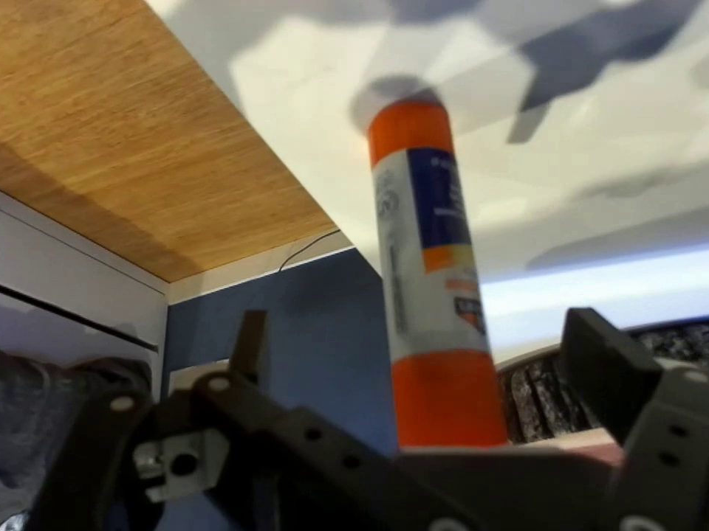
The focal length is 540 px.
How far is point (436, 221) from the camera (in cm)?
14.8
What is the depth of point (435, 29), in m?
0.148
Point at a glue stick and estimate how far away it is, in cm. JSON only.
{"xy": [447, 403], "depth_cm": 12.8}
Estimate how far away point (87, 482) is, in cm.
8.7
